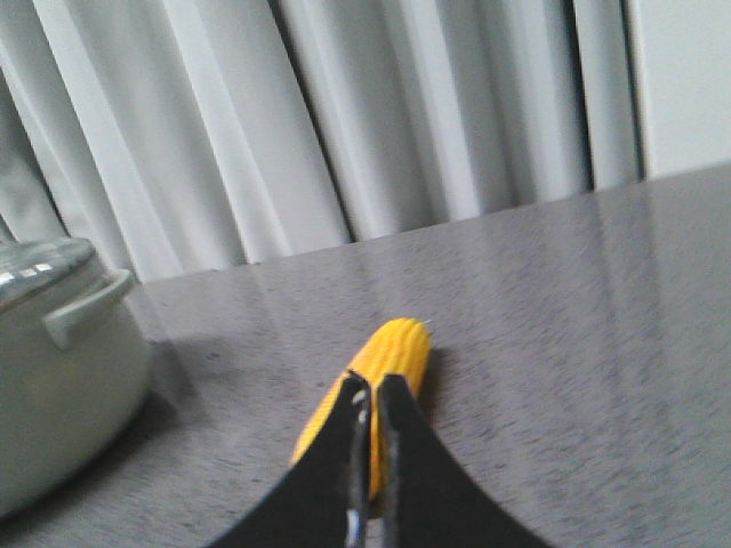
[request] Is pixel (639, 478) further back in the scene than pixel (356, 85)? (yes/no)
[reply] no
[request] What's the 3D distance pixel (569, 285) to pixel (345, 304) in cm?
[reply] 21.5 cm
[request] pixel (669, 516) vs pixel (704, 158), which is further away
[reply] pixel (704, 158)
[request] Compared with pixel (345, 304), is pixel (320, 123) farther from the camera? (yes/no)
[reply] yes
